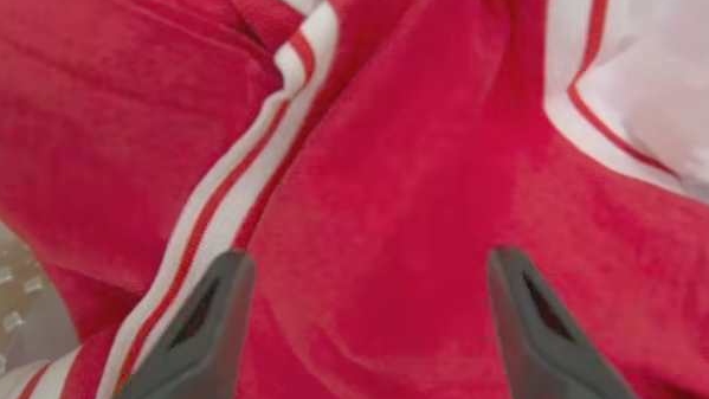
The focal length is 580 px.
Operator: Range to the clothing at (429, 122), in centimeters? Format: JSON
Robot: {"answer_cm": 13.6}
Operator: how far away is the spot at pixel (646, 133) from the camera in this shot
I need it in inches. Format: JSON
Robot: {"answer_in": 6.2}
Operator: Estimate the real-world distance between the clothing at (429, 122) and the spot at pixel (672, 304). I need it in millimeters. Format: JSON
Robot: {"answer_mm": 80}
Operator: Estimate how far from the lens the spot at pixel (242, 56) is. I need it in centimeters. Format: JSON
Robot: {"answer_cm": 12.7}
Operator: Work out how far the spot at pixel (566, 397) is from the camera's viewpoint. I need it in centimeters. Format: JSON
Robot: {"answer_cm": 7.5}
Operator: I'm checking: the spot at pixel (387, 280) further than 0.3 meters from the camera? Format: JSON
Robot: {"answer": false}
